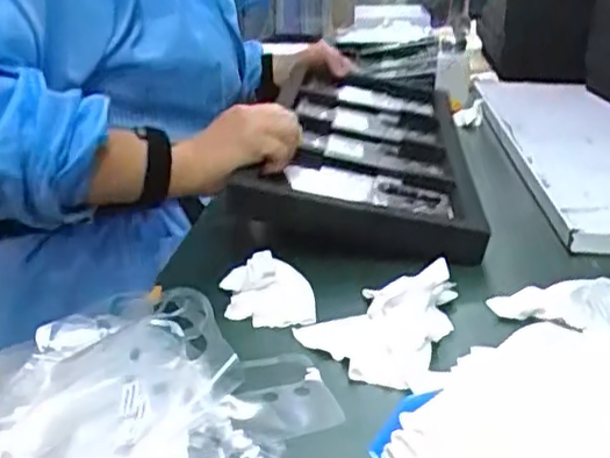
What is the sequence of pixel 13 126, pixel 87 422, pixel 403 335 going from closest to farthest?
pixel 87 422, pixel 403 335, pixel 13 126

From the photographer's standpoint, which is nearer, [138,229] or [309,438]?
[309,438]

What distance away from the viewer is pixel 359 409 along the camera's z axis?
0.42 meters

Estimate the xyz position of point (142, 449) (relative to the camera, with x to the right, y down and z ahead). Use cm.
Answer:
(-8.3, 11.2, 37.1)

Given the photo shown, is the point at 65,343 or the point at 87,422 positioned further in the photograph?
the point at 65,343

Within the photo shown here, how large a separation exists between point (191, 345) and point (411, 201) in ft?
1.15

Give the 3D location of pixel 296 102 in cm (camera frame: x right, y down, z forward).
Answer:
(-1.0, -15.0, 86.5)

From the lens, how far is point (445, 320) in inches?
20.71

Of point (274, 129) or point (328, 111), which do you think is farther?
point (328, 111)

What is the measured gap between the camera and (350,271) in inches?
25.19

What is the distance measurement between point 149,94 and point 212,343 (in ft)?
1.43

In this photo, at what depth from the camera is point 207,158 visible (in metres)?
0.68

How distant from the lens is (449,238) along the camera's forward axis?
608 mm

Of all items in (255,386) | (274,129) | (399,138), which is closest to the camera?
(255,386)

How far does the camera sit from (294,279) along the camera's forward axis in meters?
0.56

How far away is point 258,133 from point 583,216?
0.31 metres

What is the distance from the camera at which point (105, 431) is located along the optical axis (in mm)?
379

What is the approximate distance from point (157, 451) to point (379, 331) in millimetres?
185

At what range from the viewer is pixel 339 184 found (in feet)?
2.46

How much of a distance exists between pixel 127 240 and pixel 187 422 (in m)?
0.41

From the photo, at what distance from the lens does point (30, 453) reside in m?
0.38

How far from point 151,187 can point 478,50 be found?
1256mm

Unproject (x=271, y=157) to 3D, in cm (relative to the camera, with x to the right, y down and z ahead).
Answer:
(-3.0, -6.3, 64.5)
